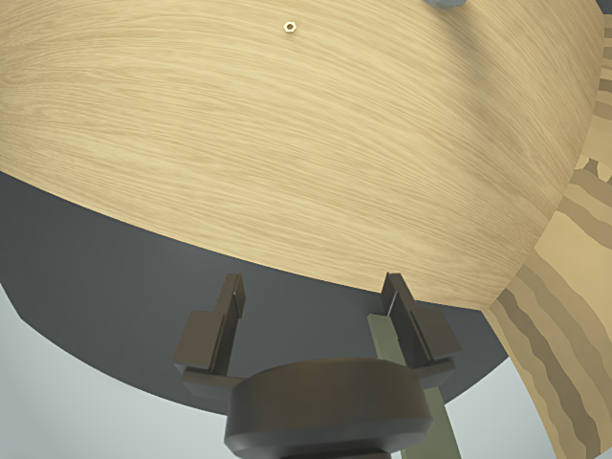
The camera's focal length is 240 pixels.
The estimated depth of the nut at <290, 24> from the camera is 8 inches.
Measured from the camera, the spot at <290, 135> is 11 inches away.
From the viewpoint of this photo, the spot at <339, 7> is 8 inches away.
